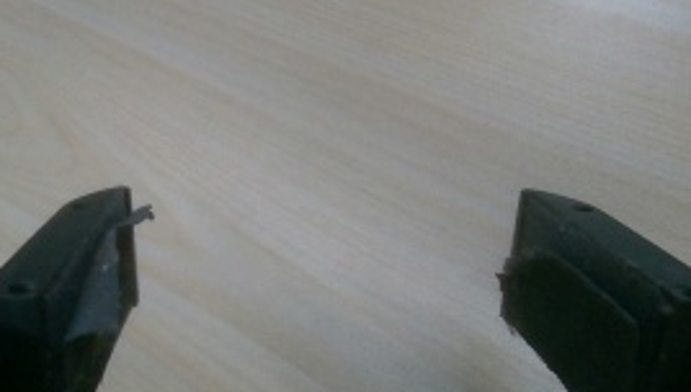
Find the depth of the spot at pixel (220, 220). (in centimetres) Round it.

15

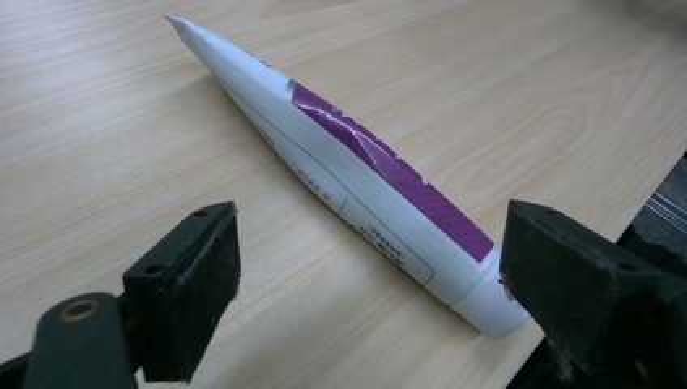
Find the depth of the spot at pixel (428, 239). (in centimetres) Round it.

13

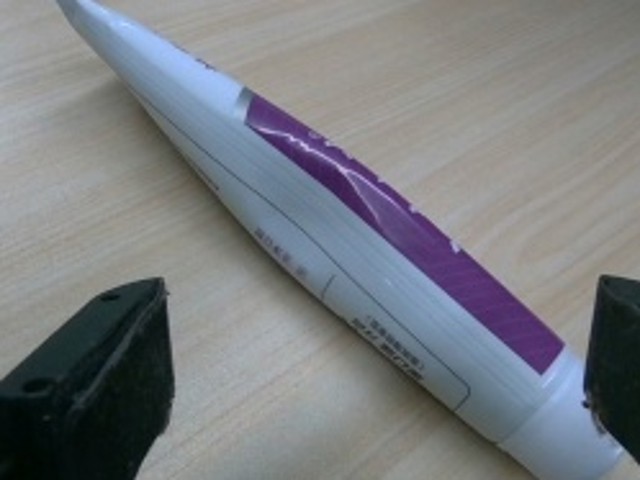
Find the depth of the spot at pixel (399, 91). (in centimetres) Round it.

22

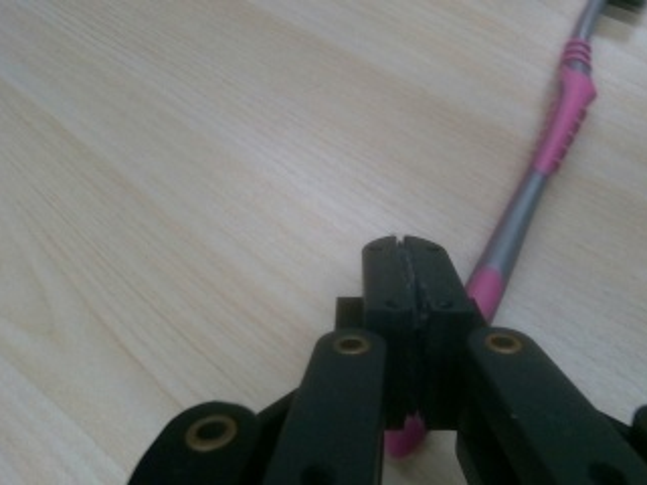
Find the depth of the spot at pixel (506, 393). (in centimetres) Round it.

6

